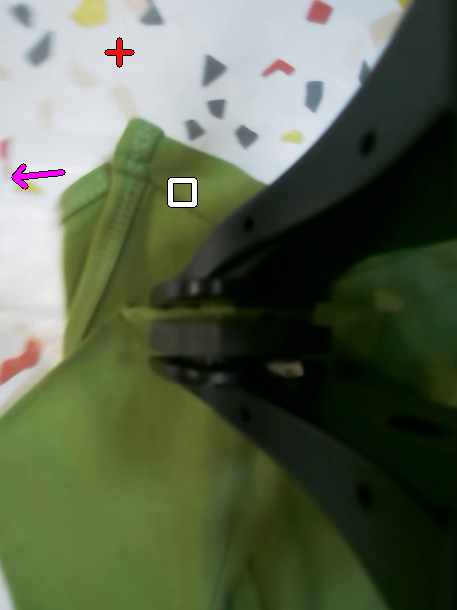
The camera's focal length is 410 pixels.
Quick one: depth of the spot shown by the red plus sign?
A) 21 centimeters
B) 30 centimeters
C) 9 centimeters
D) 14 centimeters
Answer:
D)
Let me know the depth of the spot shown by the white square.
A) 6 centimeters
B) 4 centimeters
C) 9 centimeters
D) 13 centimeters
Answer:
D)
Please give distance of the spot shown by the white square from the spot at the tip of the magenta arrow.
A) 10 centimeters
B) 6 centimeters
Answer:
B)
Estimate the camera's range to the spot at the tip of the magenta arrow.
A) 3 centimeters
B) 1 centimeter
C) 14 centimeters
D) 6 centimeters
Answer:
C)
